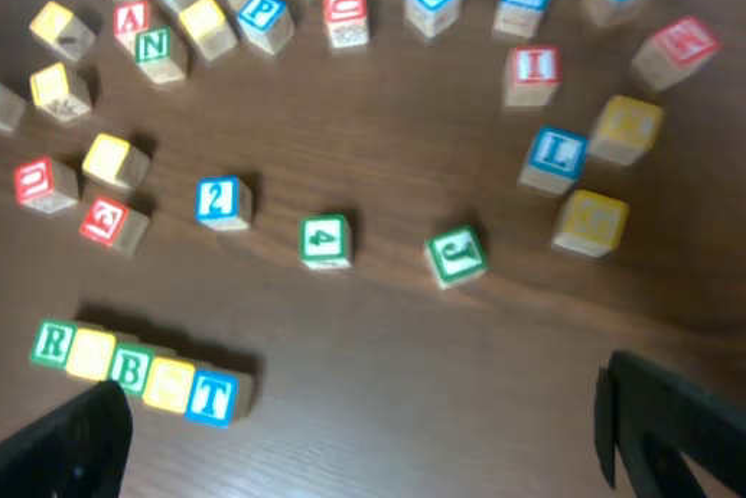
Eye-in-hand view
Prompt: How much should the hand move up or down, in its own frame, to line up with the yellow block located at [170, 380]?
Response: The TCP, moving up or down in the end effector's frame to center on the yellow block located at [170, 380], needs to go 13.7 centimeters down.

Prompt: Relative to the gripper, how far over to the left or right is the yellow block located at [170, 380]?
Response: For the yellow block located at [170, 380]: 11.6 centimeters left.

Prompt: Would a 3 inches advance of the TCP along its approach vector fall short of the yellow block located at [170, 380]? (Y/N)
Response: Y

